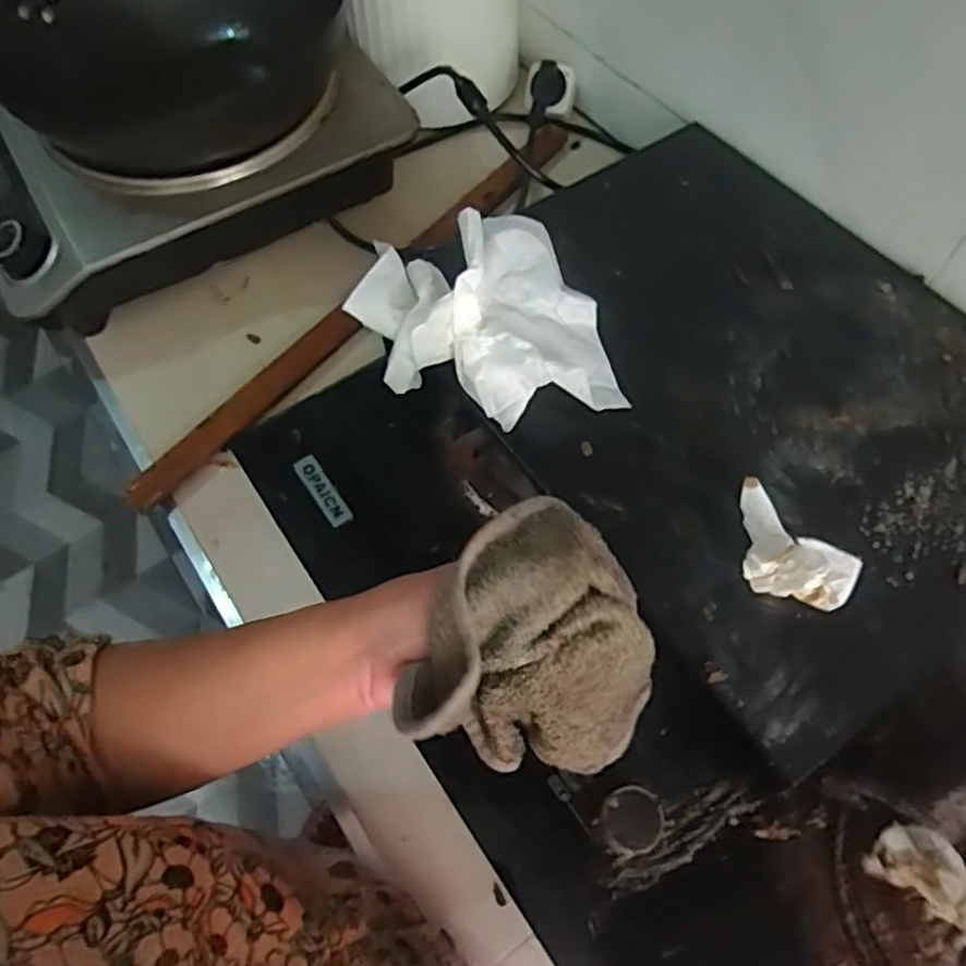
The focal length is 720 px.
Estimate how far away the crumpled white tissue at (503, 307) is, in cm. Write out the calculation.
Opposite edges: (342, 307), (597, 307)
Actual size ~ 17.8 cm
Size in pixels = 597 - 342 = 255 px
Distance from the camera = focal length * actual size / size in pixels = 720 * 17.8 / 255 = 50.3 cm
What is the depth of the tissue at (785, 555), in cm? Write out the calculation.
Opposite edges: (739, 504), (852, 593)
Actual size ~ 8.5 cm
Size in pixels = sqrt((852 - 739)**2 + (593 - 504)**2) = 144 px
Distance from the camera = focal length * actual size / size in pixels = 720 * 8.5 / 144 = 42.5 cm
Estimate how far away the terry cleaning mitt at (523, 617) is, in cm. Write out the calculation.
Opposite edges: (600, 533), (484, 764)
Actual size ~ 12.1 cm
Size in pixels = sqrt((600 - 484)**2 + (764 - 533)**2) = 258 px
Distance from the camera = focal length * actual size / size in pixels = 720 * 12.1 / 258 = 33.8 cm
